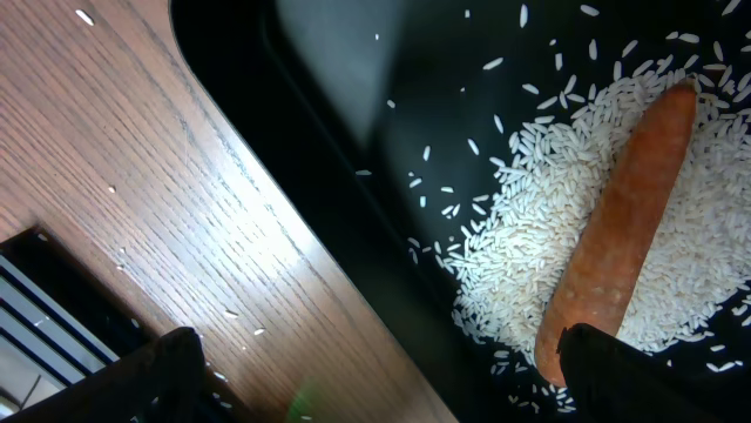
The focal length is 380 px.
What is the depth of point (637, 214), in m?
0.133
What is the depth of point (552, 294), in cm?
17.4
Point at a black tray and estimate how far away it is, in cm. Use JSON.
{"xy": [272, 54], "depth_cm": 14.3}
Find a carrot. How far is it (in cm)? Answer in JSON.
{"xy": [599, 281], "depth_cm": 14.6}
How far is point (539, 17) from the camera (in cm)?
12.9
